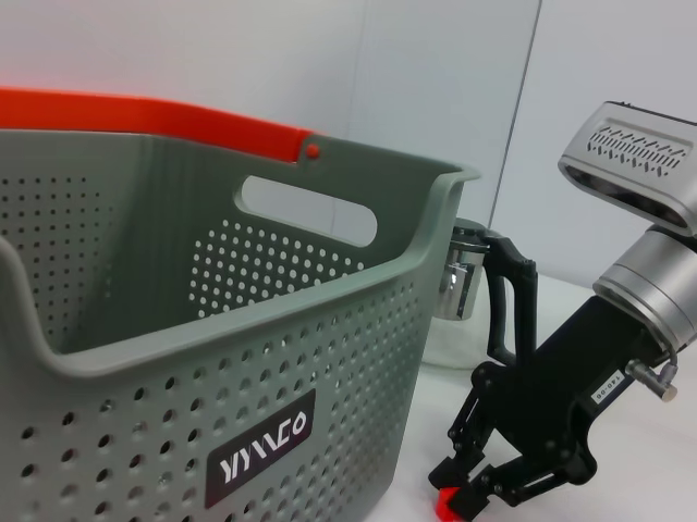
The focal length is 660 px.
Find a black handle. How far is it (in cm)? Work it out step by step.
Pixel: (504, 263)
Edges: (490, 300), (536, 298)
Size in pixels = √((536 - 490)² + (300 - 298)²) = 46 px
Actual size ≈ 4.0 cm
Distance from the camera = focal length × actual size / size in pixels = 660 × 4.0 / 46 = 57.4 cm
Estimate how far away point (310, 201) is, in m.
0.640
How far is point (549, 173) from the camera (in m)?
0.924
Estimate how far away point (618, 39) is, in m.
0.847
